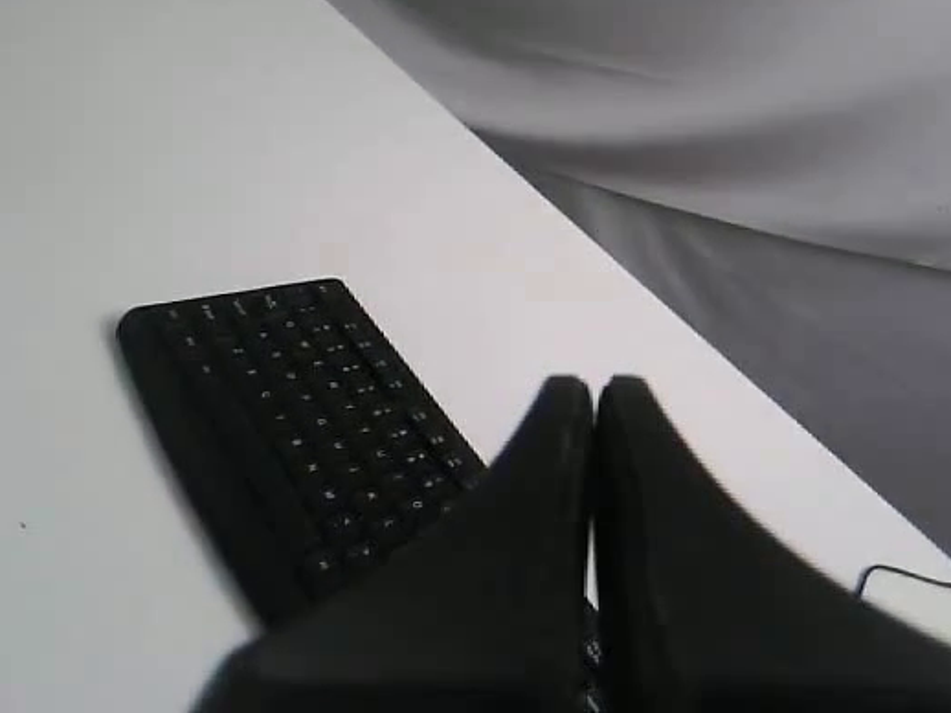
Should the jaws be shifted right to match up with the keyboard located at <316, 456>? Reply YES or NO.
NO
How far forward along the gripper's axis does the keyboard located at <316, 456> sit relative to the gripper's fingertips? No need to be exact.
Projected onto the approach axis, the distance from the fingertips to the keyboard located at <316, 456> comes to 31 centimeters.
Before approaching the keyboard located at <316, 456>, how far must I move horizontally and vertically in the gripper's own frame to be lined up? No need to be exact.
The sideways and vertical offset from the gripper's axis to the keyboard located at <316, 456> is 14 centimeters to the left and 20 centimeters down.
